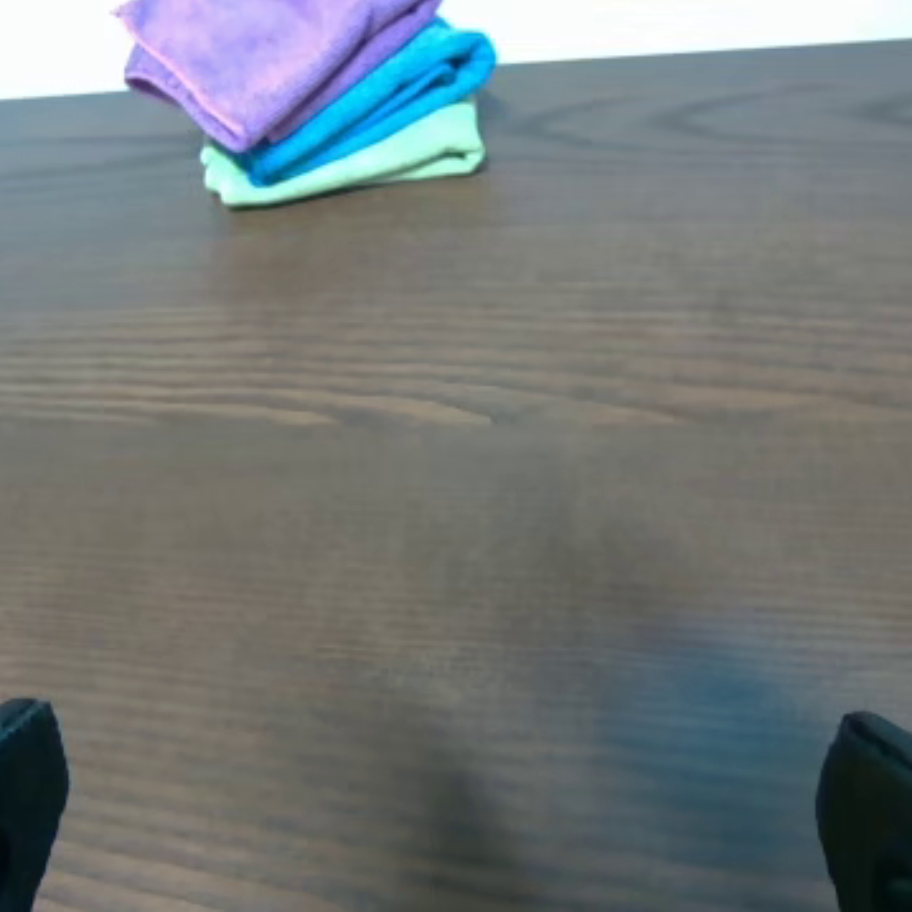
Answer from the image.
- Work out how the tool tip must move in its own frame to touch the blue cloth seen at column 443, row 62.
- 4 mm to the right / 68 mm up / 420 mm forward
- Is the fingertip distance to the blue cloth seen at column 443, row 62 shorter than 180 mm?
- no
